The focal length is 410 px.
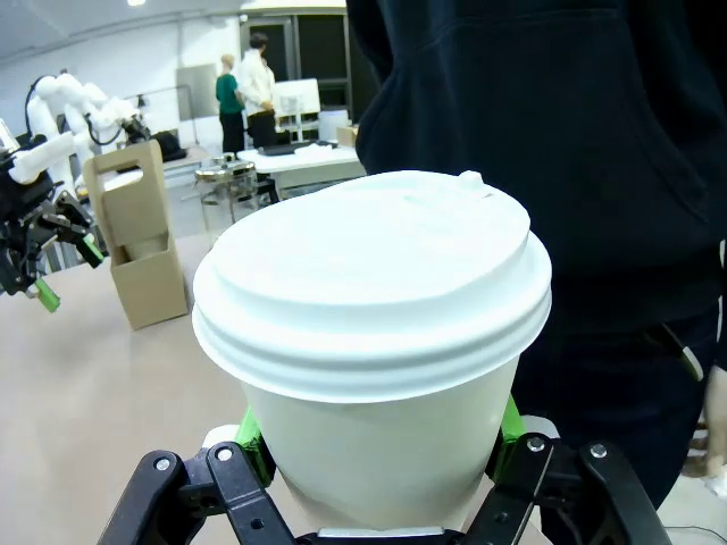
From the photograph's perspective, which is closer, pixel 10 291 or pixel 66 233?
pixel 10 291

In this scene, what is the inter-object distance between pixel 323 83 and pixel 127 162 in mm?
6433

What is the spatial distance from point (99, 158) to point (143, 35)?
6.13 m

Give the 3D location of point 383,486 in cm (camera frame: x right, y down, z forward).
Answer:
(0.5, 4.8, 8.9)

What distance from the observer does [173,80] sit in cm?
515.2

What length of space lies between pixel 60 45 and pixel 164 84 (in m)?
1.83

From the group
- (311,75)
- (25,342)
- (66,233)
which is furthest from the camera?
(311,75)

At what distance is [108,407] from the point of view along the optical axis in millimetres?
358

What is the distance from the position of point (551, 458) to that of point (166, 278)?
0.50 m

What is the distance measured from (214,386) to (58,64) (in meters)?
6.52

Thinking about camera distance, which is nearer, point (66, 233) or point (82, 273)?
point (66, 233)

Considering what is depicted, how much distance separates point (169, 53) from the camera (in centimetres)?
497.8

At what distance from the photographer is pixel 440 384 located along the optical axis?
6.8 cm

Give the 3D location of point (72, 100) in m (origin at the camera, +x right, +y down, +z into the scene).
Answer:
(-1.541, -0.964, 1.658)

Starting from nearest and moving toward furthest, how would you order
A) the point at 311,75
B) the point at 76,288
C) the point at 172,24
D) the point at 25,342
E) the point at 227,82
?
the point at 25,342
the point at 76,288
the point at 227,82
the point at 172,24
the point at 311,75

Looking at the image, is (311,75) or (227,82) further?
(311,75)

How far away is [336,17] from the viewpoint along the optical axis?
18.973 feet

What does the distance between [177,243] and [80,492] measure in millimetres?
590

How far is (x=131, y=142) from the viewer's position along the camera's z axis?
6.038 ft

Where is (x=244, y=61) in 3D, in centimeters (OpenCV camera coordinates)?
(-118.8, -221.9, 365.5)

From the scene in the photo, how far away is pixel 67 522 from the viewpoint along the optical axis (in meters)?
0.23

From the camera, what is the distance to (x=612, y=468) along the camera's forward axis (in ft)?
0.26

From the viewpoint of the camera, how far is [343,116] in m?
4.31
